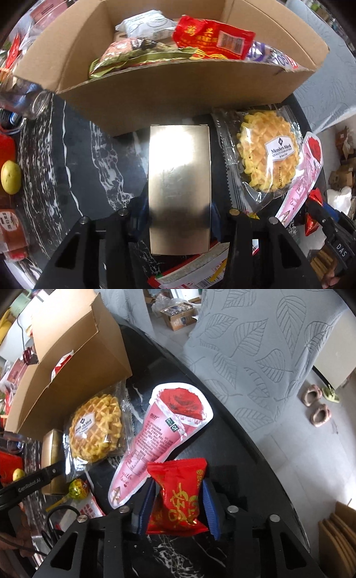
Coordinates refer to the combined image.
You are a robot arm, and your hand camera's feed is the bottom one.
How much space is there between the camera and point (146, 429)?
0.473 feet

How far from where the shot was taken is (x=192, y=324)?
4.143ft

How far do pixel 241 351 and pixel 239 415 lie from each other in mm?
195

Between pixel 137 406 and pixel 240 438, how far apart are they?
123 millimetres

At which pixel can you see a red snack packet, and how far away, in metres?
(179, 494), 0.104 metres

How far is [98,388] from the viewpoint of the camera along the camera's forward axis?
6.81 inches

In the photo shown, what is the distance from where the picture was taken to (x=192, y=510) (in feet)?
0.327

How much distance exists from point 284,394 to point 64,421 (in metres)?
0.494

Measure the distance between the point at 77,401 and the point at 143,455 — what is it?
5.35 inches

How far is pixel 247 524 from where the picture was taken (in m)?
0.058

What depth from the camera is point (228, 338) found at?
1.133ft

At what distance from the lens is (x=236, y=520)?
0.063m

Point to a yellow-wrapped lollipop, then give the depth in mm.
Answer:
(77, 489), 133 mm

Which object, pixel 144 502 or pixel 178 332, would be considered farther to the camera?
pixel 178 332

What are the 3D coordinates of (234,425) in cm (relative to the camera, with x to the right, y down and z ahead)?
(5.7, -0.9, 13.6)

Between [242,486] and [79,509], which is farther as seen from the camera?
[79,509]

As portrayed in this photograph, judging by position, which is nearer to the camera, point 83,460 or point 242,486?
point 242,486

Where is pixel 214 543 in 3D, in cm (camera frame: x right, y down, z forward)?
(3.4, 10.2, 10.3)

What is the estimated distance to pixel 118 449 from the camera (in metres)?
0.152
